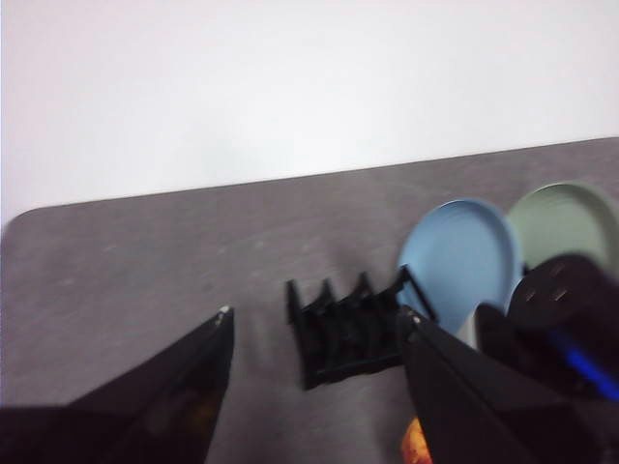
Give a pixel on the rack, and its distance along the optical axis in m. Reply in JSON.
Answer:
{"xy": [342, 333], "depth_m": 0.600}

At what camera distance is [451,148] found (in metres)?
1.021

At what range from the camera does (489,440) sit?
7.9 centimetres

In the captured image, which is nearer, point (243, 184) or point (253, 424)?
point (253, 424)

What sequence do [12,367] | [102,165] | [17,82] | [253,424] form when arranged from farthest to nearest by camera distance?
[102,165] → [17,82] → [12,367] → [253,424]

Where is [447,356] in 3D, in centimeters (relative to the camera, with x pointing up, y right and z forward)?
(-2.7, 2.9, 9.7)

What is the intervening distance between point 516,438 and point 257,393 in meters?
0.522

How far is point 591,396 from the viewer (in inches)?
8.53

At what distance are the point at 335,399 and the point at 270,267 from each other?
0.251 metres

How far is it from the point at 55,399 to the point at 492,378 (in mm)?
602

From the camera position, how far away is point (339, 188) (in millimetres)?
893

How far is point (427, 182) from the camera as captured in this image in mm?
912

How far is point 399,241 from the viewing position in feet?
2.546

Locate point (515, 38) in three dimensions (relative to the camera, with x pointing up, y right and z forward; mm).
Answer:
(392, 398, 888)

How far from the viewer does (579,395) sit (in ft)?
0.720

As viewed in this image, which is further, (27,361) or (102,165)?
(102,165)

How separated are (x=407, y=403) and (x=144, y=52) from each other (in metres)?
0.670

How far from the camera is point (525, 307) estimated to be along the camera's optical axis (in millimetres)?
255
